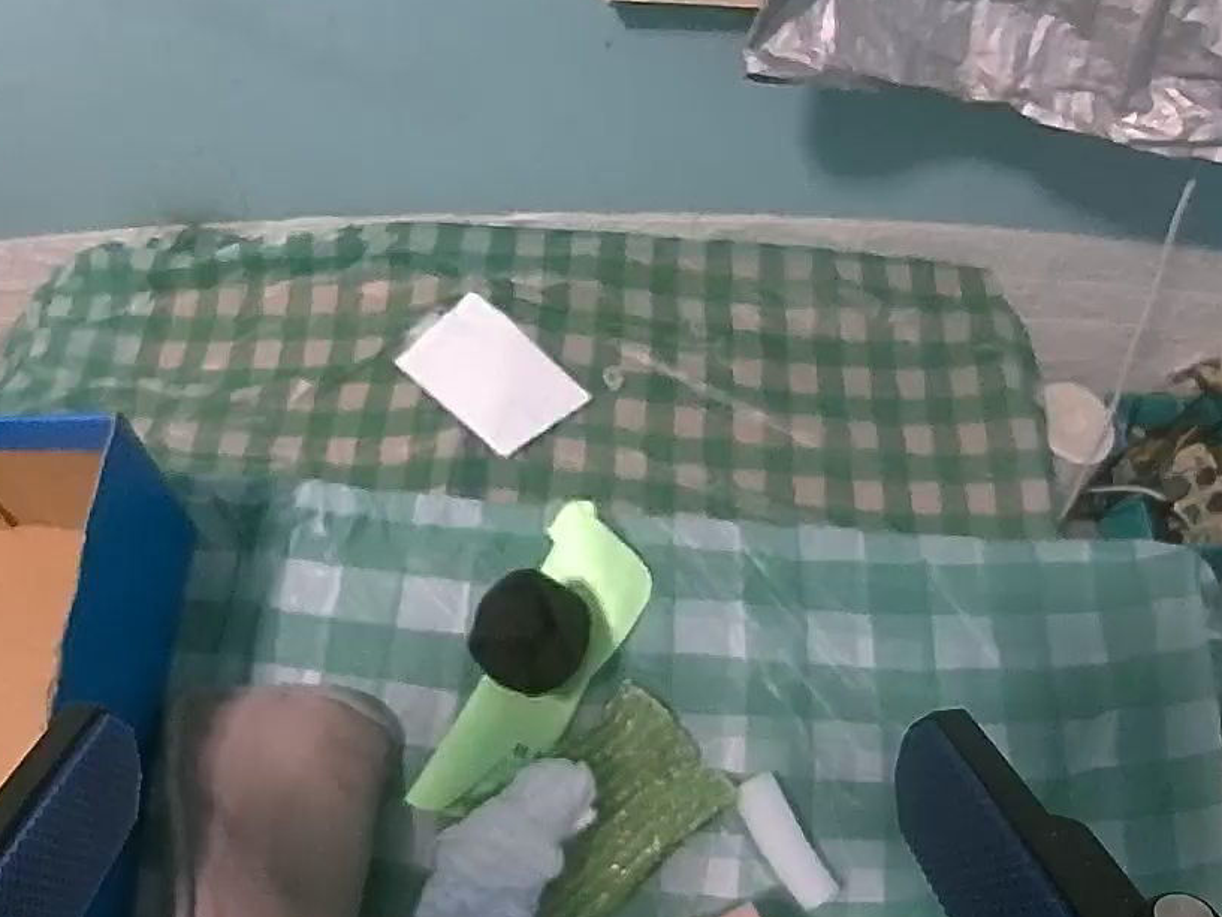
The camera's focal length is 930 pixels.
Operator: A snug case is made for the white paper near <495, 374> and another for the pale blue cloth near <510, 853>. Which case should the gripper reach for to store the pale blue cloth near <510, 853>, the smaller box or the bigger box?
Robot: the smaller box
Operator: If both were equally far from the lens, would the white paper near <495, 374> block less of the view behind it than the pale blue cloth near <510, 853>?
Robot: no
